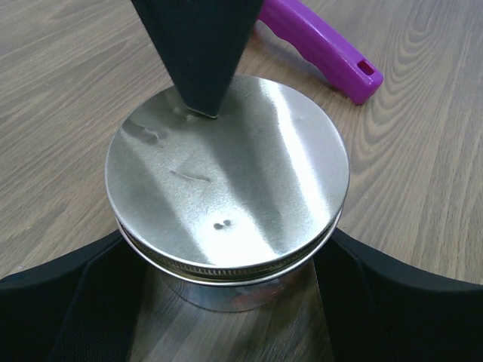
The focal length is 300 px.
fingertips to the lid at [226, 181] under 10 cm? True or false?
true
